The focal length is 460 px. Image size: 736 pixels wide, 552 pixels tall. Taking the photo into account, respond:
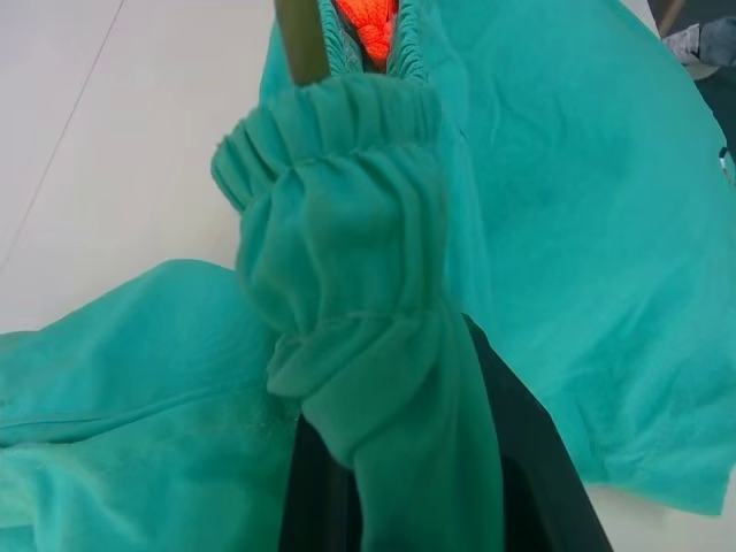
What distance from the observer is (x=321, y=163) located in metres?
0.063

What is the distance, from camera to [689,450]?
151 mm

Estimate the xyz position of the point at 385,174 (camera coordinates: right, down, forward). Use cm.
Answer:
(0.2, -1.4, 6.2)

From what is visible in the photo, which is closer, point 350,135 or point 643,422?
point 350,135

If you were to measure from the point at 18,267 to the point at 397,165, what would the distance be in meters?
0.238

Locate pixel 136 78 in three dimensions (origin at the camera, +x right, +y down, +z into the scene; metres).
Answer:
(-0.144, -0.124, 0.276)

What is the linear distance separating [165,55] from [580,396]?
0.302m

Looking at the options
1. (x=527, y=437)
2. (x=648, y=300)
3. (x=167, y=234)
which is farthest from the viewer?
(x=167, y=234)

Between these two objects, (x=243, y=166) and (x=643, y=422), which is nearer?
(x=243, y=166)

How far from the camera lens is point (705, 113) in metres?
0.168

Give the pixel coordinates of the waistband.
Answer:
(345, 266)

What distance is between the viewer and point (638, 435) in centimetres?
15.3

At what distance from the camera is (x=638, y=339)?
0.497 ft

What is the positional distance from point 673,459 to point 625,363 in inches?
1.42

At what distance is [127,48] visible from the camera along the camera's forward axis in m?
0.291

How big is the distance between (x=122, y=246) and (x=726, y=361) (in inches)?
10.16

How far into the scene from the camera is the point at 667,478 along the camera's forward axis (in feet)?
0.496

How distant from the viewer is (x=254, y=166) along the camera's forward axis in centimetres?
6.5
